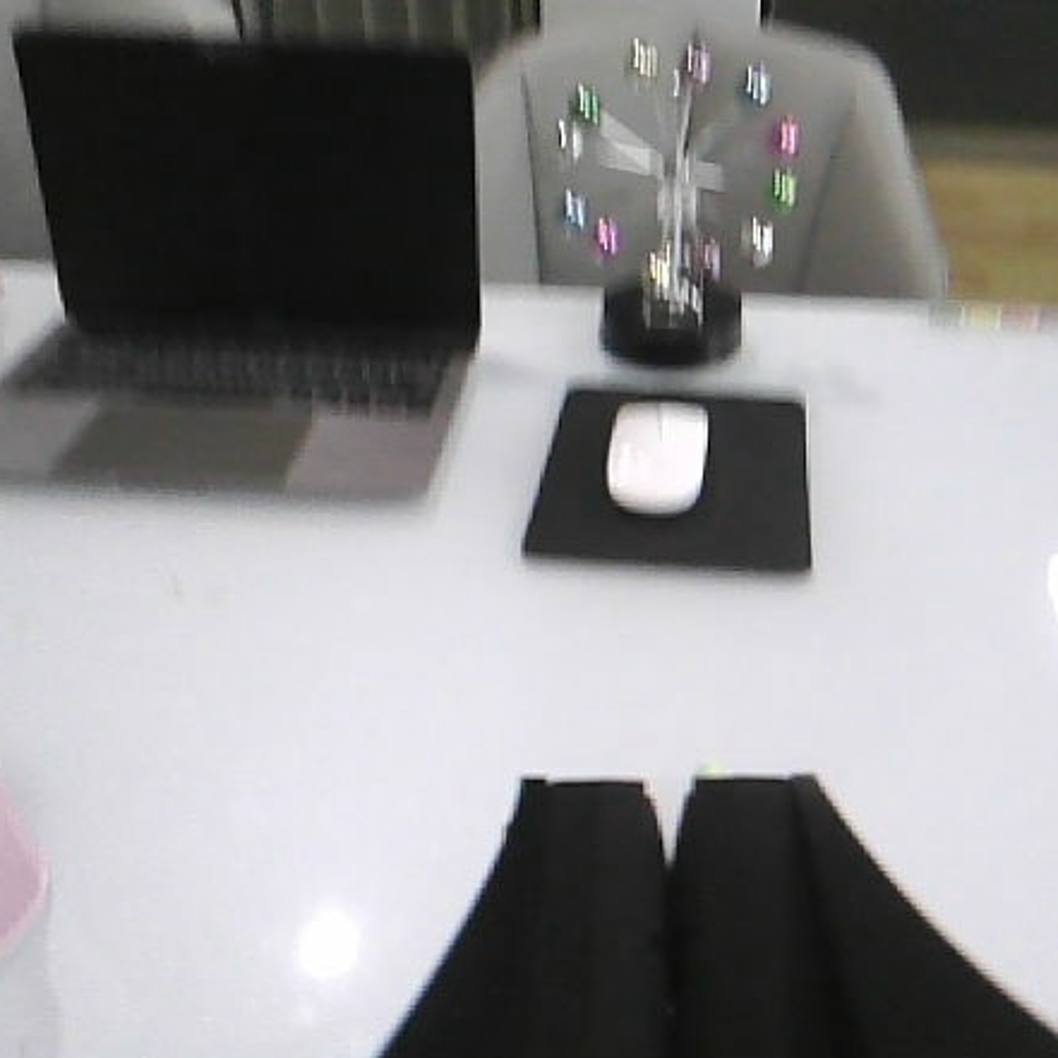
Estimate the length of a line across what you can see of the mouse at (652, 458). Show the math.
Physical span ≈ 5.8 cm
Opposite edges: (608, 458), (706, 458)
Span in pixels = 706 − 608 = 98 px
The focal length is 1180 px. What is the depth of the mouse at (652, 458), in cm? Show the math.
Depth = focal length × physical span / span in pixels = 1180 × 5.8 / 98 = 69.8 cm
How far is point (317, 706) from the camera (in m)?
0.567
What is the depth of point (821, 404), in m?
0.799
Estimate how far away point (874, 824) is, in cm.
52.1
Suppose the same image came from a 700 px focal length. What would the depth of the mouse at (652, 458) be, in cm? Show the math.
Depth = focal length × physical span / span in pixels = 700 × 5.8 / 98 = 41.4 cm
